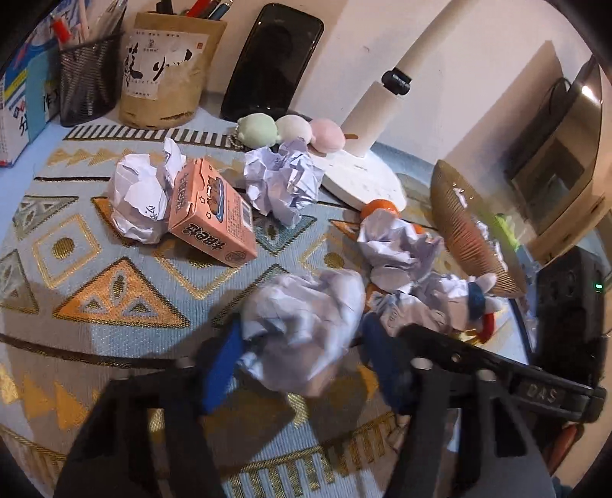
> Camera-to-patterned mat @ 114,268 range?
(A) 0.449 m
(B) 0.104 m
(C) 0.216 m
(B)
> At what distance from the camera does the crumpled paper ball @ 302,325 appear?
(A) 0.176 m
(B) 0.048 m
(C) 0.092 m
(C)
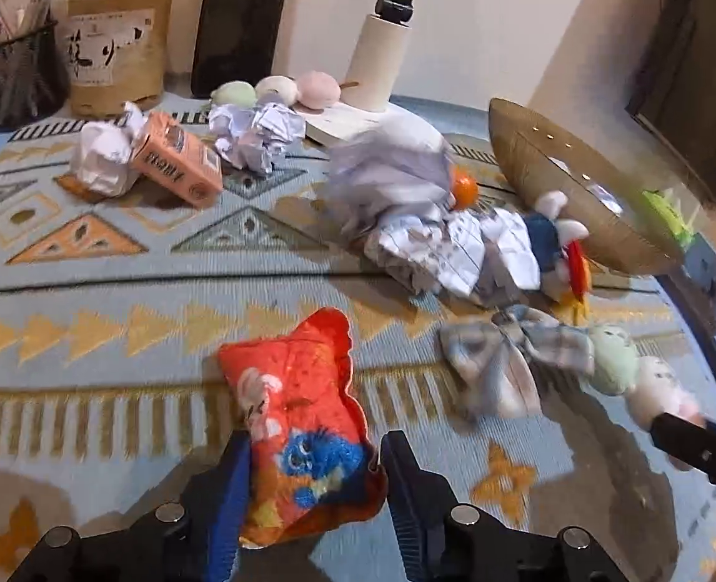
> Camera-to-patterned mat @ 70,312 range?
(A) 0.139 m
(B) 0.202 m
(A)
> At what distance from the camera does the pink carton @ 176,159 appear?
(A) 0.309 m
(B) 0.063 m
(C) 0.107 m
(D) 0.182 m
(D)
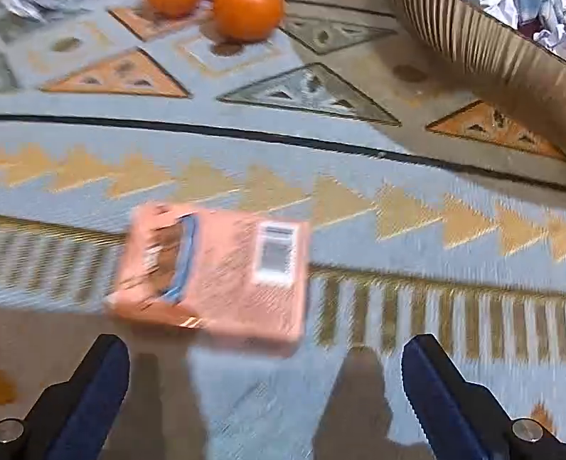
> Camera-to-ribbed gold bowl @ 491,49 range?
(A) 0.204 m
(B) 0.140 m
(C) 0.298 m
(B)
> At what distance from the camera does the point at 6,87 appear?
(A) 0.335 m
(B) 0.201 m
(B)
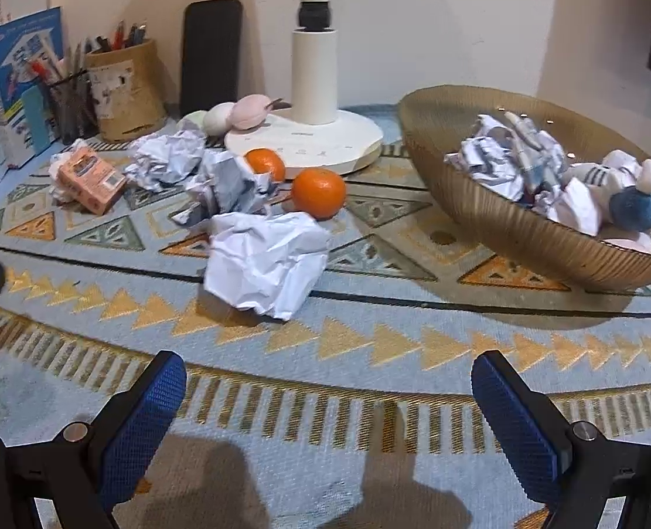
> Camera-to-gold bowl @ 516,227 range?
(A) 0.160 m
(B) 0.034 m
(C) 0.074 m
(A)
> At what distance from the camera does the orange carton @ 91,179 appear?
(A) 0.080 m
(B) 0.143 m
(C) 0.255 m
(C)
